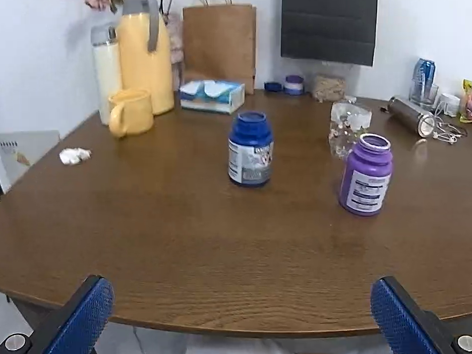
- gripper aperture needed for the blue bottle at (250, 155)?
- roughly 2.4 in
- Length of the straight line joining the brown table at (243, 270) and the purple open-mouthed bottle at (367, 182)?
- roughly 7.3 in
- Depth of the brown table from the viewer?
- roughly 12.2 in
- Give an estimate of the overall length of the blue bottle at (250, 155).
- roughly 4.2 in
